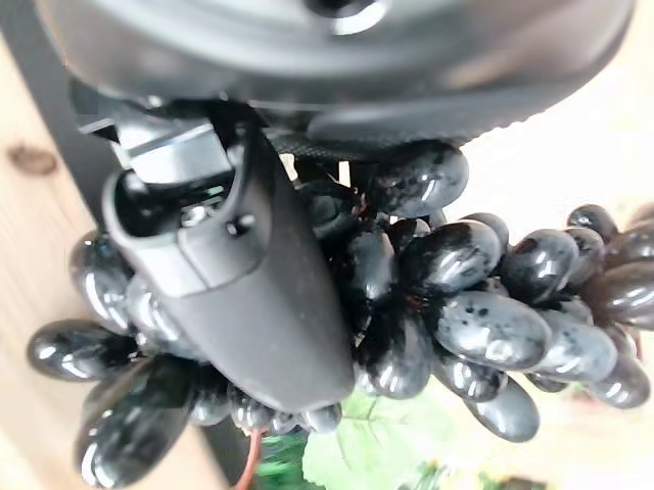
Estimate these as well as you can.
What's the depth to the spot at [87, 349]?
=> Looks like 8.2 centimeters.
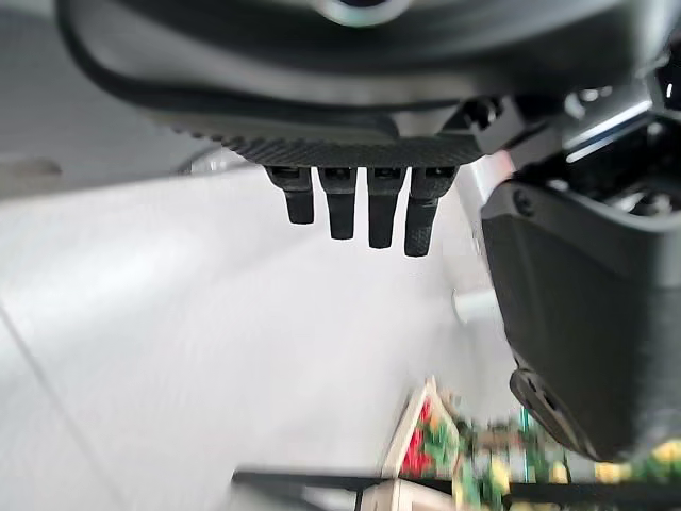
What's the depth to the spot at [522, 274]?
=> Looks like 7.9 centimeters.
